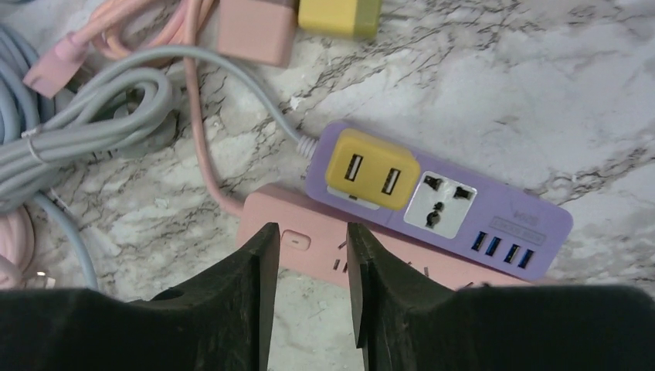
Query: To shift a digital zoom from framing the purple power strip to framing the yellow adapter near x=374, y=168, which horizontal direction must the view pan in the image, right or left?
Result: left
Query: From the camera's view, to catch the yellow adapter before it topples sideways into the purple power strip, put the support on its left or right side?
Result: right
Query: A horizontal line sweeps up the photo from the bottom edge. Which of the pink plug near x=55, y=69 or the purple power strip does it touch first?
Result: the purple power strip
